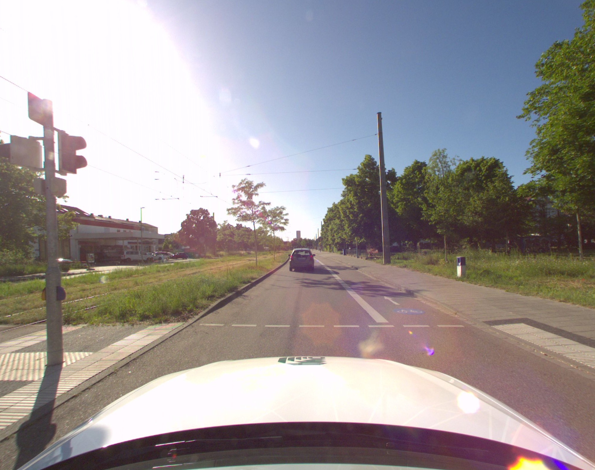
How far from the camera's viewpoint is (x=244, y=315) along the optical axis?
6.59 m

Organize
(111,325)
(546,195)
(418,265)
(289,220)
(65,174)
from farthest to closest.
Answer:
(289,220) > (418,265) > (546,195) > (111,325) > (65,174)

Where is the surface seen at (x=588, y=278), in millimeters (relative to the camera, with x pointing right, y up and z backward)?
(9571, -1412, -9409)

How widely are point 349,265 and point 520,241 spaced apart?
17.9 metres

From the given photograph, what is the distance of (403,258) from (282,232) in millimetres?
13155

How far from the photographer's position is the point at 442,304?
24.2ft

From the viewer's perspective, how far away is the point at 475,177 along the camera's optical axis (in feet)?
117

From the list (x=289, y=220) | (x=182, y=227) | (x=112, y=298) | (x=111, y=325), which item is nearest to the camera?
(x=111, y=325)

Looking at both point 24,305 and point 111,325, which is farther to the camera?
point 24,305

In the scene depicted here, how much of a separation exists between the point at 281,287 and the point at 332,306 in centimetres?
429

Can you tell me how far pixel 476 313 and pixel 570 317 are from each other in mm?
1579

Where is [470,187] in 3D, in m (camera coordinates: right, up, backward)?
(17.85, 4.79, -29.93)

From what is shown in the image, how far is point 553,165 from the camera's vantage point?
8867 mm

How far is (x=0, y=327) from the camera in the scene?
240 inches

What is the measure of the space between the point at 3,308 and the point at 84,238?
47.3 meters

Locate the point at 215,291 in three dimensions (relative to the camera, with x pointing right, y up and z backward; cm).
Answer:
(-270, -184, -940)

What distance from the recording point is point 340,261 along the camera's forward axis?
29.6 metres

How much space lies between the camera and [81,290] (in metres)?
11.9

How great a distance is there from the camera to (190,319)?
6.28 metres

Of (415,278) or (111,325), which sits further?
(415,278)

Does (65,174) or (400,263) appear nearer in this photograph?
(65,174)

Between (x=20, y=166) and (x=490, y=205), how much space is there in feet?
85.4

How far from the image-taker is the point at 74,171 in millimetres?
4254
